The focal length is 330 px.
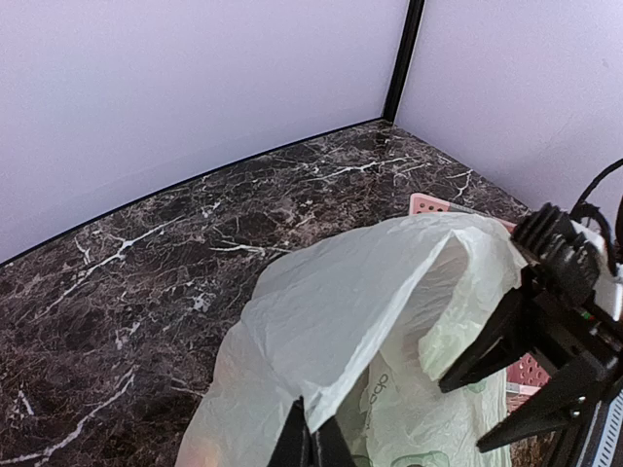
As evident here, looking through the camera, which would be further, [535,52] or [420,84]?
[420,84]

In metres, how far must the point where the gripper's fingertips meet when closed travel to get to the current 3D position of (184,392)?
0.287

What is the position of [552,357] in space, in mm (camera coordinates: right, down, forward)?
(156, 77, 159)

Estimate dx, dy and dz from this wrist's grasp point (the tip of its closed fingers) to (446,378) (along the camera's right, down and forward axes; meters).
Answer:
(0.091, 0.040, 0.098)

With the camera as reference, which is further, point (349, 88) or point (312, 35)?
point (349, 88)

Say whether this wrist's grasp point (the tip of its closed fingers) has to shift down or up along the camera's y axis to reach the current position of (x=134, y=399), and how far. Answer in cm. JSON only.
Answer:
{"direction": "down", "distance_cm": 12.5}

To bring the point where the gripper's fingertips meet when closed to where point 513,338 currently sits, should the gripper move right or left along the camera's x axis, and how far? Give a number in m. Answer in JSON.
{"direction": "right", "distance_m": 0.140}

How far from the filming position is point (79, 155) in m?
0.430

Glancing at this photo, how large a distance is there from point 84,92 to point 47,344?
1.148 feet

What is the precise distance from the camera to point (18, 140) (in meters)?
0.343

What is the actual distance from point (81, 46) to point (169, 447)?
50.8 cm

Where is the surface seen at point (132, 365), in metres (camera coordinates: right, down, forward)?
(-0.195, 0.150, 0.329)

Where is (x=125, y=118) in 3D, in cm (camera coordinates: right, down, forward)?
(-28.1, -18.3, 45.4)

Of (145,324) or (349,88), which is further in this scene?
(349,88)

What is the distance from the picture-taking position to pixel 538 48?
0.551 m

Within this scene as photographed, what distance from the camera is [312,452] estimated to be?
0.222ft

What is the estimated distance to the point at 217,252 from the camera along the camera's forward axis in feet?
1.544

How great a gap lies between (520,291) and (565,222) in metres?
0.084

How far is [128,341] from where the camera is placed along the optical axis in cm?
34.9

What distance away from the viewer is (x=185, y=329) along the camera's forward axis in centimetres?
37.5

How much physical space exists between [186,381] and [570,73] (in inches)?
36.11

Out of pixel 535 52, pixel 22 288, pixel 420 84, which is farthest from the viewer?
pixel 420 84

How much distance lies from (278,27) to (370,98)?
1.290ft

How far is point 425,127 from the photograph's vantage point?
35.26 inches

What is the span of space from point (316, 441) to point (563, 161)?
2.820 feet

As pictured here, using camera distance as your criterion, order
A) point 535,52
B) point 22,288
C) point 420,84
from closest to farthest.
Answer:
point 22,288 < point 535,52 < point 420,84

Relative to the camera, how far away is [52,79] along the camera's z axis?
1.098ft
